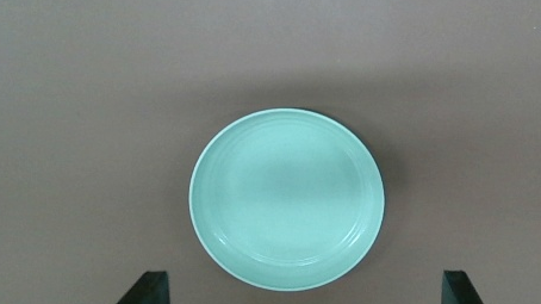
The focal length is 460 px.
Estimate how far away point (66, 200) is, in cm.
48.9
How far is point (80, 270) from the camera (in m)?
0.504
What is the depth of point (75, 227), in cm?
49.5
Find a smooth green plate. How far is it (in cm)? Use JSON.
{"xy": [288, 197], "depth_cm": 48.8}
